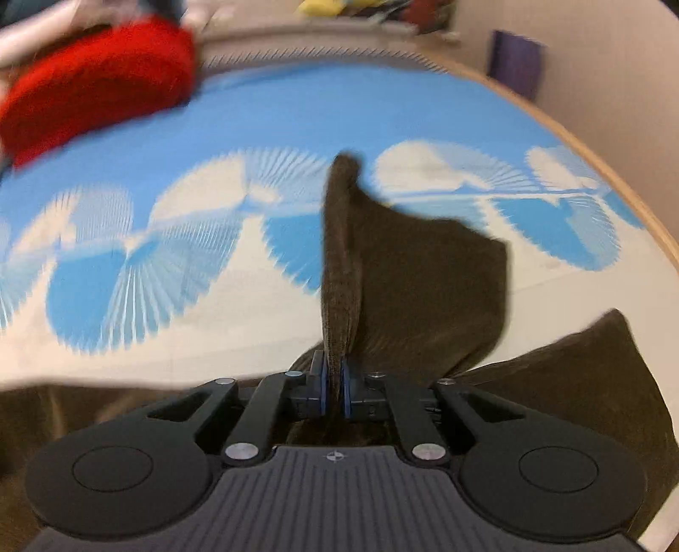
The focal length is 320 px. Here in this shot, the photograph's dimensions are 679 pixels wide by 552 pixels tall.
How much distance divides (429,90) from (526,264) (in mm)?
600

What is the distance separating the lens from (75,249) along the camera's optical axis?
31.0 cm

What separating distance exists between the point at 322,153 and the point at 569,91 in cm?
100.5

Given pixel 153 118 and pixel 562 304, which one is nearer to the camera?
pixel 562 304

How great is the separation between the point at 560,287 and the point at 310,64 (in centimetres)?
89.6

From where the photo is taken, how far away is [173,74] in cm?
52.4

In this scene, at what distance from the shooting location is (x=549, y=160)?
1.612 ft

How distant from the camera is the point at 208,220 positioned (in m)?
0.35

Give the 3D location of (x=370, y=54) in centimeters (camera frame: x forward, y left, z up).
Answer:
(92.7, -12.0, 83.5)

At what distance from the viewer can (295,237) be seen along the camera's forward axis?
1.087 ft

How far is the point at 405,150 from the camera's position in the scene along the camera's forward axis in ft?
1.52

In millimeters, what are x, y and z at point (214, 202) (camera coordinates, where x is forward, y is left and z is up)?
(366, 153, 103)

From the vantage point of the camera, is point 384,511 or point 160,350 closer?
point 384,511

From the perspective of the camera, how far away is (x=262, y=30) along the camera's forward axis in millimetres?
838

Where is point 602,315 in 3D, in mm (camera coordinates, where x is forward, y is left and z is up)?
(276, -313, -36)

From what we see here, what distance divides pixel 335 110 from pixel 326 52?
0.59 meters

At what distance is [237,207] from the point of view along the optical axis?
36.1cm

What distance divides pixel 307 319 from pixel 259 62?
0.94m

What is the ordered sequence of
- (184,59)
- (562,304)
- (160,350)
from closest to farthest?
1. (160,350)
2. (562,304)
3. (184,59)

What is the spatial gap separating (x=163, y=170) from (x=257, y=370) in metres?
0.36

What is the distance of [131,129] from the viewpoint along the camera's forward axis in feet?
1.74

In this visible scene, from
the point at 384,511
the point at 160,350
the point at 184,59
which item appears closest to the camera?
the point at 384,511
